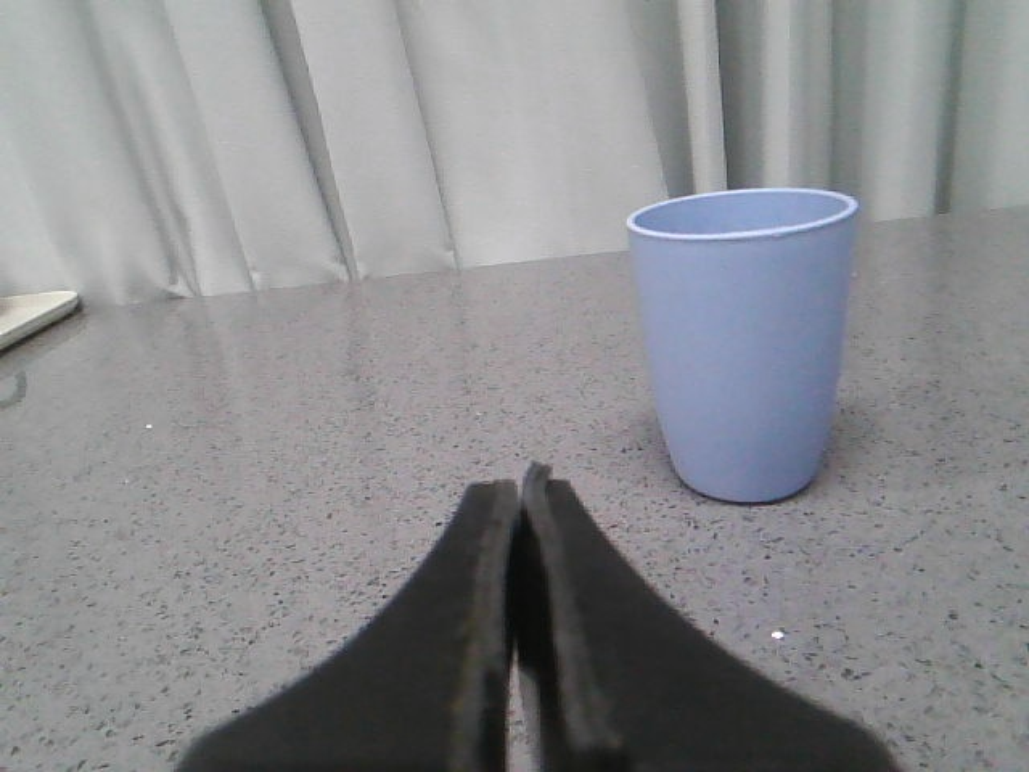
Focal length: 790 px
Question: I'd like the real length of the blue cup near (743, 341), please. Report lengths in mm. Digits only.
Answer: 122

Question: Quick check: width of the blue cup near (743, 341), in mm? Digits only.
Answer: 68

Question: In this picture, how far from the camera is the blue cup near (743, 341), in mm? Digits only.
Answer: 261

